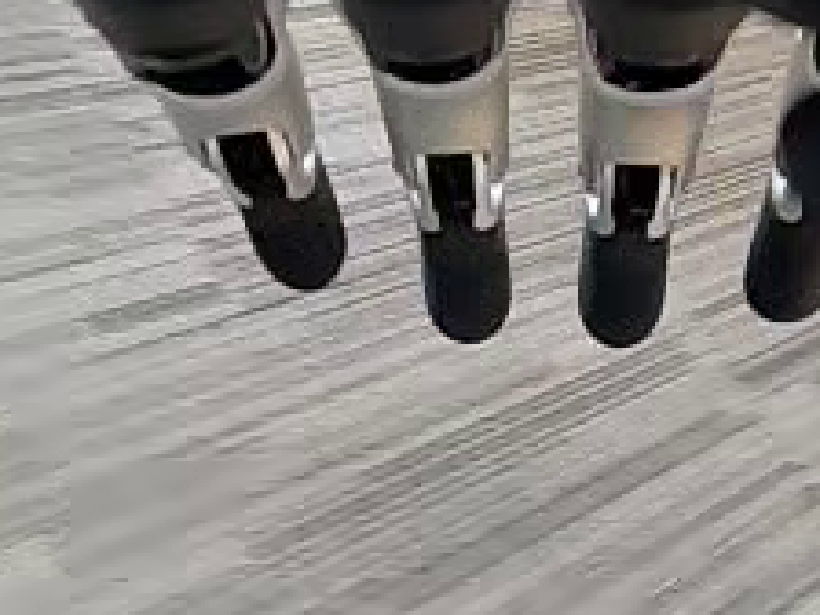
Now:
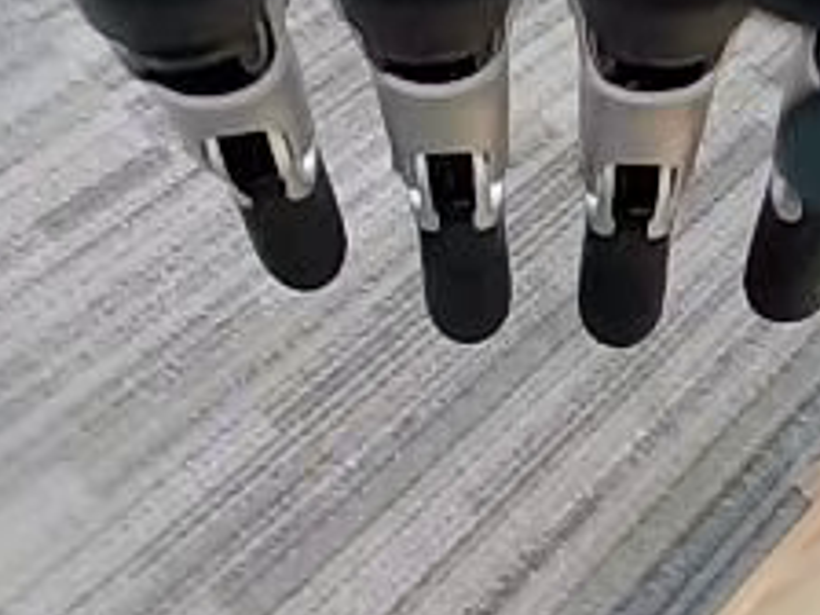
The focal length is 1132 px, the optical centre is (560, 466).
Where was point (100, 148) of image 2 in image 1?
[163, 270]
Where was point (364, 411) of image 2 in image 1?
[330, 562]
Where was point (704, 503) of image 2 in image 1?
out of view
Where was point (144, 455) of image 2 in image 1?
[119, 548]
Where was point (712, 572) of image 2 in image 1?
out of view
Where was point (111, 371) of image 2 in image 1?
[111, 464]
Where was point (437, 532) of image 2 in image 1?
out of view
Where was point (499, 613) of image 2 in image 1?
out of view
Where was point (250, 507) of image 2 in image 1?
out of view
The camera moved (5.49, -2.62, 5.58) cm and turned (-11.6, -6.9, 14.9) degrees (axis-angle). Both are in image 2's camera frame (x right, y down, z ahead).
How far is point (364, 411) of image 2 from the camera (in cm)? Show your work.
In image 1: (330, 562)
Lens distortion: small
Without the rotation = (330, 562) rotated by (11.6, 6.9, -14.9) degrees = (471, 372)
Shift in x = 471 - 364 = 107 px
Pixels from centre = 471 - 560 = -89 px
Depth = (focal length * move right - pixels from centre * move ahead) / shift = (1132 * 5.49 - (-89) * 5.58) / 107 = (6214.68 - (-496.62)) / 107 = 6711.3 / 107 = 62.7 cm
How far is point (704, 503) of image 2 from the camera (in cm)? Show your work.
In image 1: out of view, so can't triangulate
Estimated depth: about 66.8 cm
